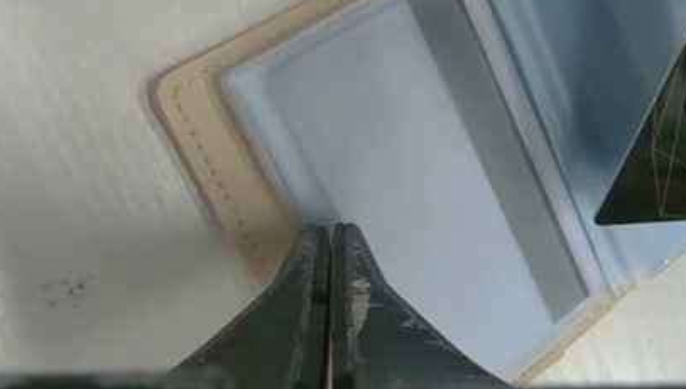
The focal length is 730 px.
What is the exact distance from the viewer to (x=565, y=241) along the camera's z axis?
181 millimetres

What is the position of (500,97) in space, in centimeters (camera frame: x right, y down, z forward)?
(3.6, -2.2, 16.7)

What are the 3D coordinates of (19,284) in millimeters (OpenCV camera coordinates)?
(-60, 17, 136)

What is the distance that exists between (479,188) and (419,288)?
0.087 feet

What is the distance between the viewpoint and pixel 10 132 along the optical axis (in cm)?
13.2

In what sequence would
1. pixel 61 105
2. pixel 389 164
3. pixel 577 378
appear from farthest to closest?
pixel 577 378 → pixel 389 164 → pixel 61 105

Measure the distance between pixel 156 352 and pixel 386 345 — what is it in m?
0.08

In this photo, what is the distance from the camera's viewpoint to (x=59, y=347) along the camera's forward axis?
0.14m

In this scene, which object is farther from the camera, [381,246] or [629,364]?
[629,364]

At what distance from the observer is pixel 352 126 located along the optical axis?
154 millimetres

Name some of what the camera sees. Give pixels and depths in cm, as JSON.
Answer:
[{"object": "card holder", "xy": [408, 132], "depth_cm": 15.9}]

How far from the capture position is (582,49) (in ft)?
0.57

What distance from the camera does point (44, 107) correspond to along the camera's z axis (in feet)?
0.44

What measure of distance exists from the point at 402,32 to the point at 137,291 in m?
0.08

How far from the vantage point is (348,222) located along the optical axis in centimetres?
15.3

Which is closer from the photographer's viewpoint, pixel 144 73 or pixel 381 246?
pixel 144 73

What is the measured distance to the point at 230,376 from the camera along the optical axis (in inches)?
3.05

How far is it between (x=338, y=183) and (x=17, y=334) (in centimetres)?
6.9
